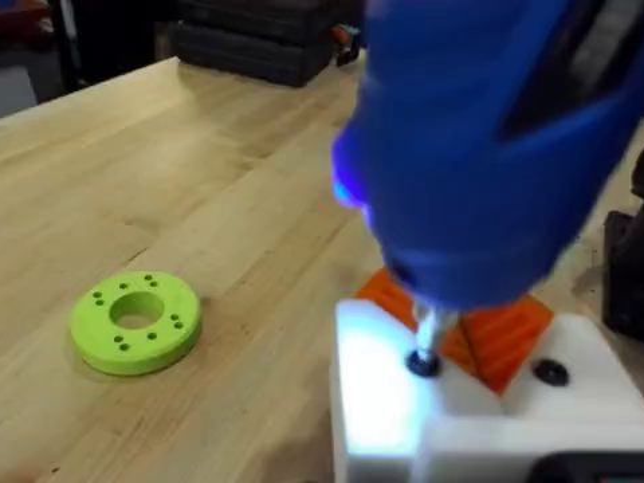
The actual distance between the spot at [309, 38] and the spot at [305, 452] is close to 64.1 cm.
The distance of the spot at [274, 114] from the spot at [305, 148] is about 10.8 cm.
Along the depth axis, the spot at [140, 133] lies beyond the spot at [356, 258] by 15.2 cm.
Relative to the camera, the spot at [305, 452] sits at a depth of 30.0 cm.
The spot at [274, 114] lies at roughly 70.0 cm from the camera.
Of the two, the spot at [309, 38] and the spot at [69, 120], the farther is the spot at [309, 38].
